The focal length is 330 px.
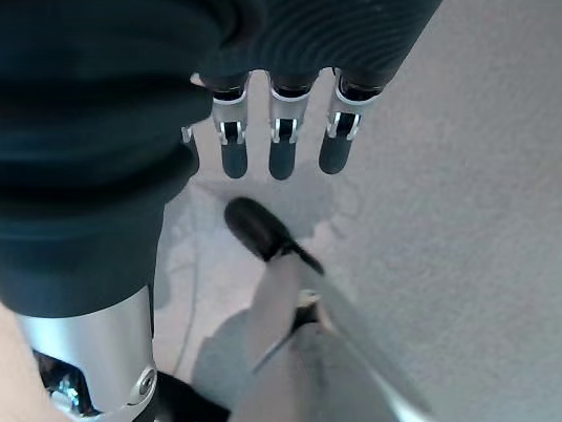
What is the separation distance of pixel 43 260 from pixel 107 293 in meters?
0.019

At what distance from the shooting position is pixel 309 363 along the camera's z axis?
0.190 m

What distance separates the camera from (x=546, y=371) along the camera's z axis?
20.59 inches

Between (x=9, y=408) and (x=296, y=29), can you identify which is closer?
(x=296, y=29)

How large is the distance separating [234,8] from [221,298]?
536 millimetres

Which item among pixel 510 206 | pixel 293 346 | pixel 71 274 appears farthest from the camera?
pixel 510 206

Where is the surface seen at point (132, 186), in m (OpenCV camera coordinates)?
(-0.032, -0.005, 0.069)

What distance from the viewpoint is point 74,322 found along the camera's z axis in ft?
0.275

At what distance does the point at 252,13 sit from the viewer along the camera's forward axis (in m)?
0.074

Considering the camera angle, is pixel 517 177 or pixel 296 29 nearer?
pixel 296 29

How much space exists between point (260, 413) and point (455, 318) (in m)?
0.478

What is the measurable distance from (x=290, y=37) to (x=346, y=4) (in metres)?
0.015

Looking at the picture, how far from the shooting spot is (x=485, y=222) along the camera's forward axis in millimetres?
549

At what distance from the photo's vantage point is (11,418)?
1.855 feet

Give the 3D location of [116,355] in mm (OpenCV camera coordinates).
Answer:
(-52, 45, 97)

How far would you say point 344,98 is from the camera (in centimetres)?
15.0

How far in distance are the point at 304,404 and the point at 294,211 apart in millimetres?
422

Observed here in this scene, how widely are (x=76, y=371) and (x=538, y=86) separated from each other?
0.691 metres

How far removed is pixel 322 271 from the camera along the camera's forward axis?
0.553 m

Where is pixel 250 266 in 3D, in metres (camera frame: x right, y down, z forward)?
(-0.054, 0.095, 0.563)

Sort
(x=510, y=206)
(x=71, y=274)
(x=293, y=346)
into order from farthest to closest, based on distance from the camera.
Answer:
(x=510, y=206) → (x=293, y=346) → (x=71, y=274)

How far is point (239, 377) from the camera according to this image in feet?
1.811

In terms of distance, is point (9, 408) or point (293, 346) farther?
point (9, 408)
